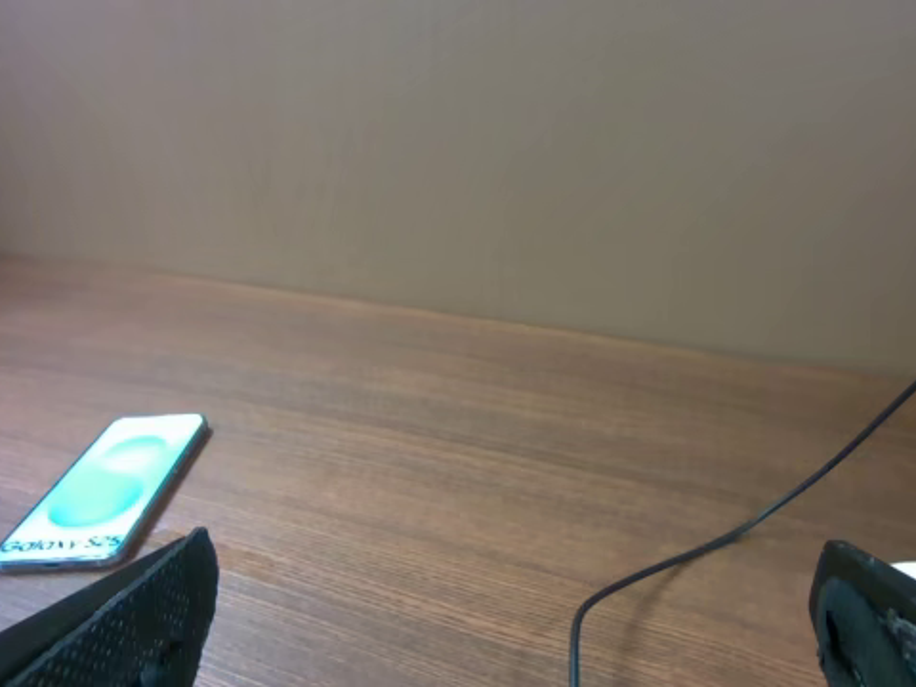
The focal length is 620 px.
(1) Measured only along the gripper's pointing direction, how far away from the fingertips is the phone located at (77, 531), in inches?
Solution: Approx. 7.8 in
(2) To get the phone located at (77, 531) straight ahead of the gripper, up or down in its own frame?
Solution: Down
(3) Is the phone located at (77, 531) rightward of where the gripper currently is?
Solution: No
